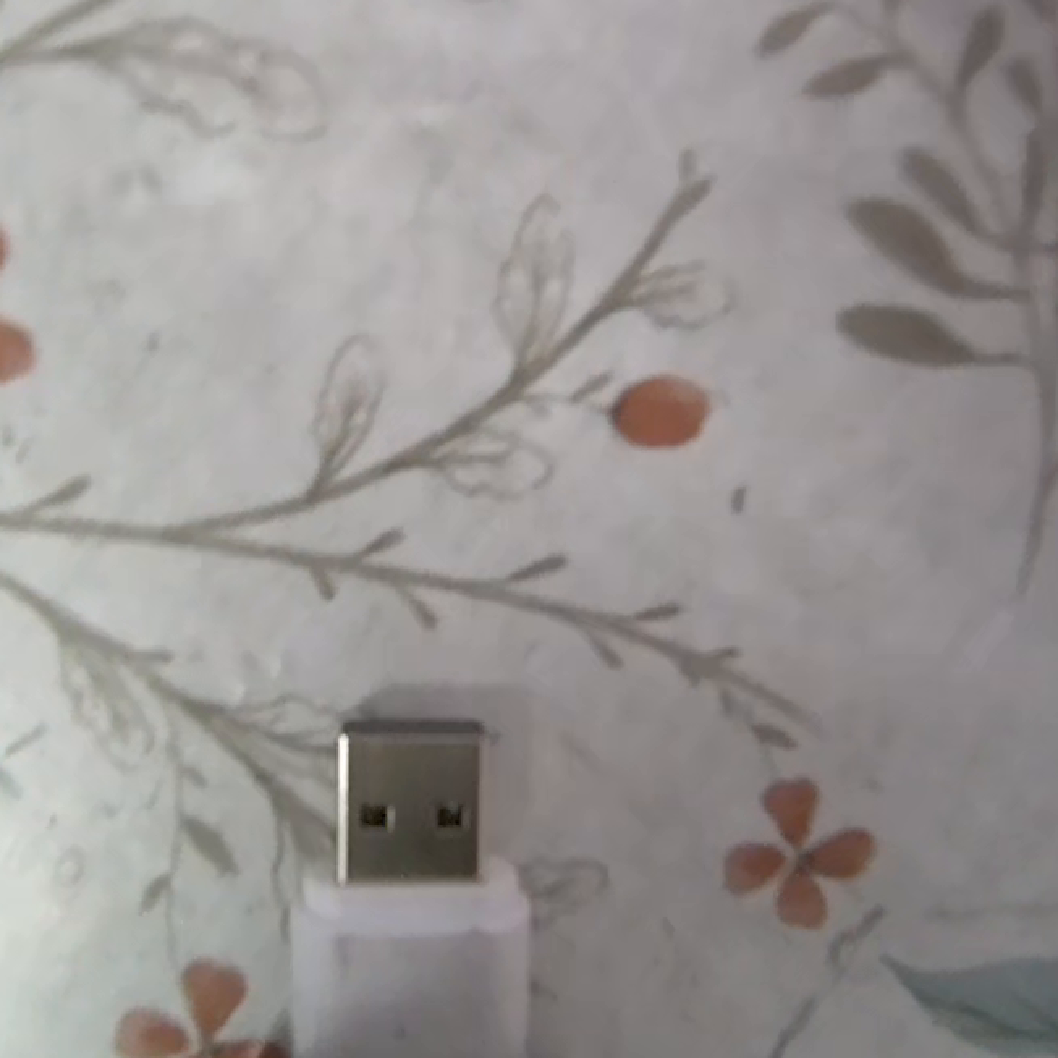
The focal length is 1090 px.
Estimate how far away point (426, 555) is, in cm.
9.1
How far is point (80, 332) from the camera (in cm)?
8.7
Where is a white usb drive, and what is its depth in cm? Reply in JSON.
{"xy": [414, 922], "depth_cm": 8.8}
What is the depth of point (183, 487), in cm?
8.9
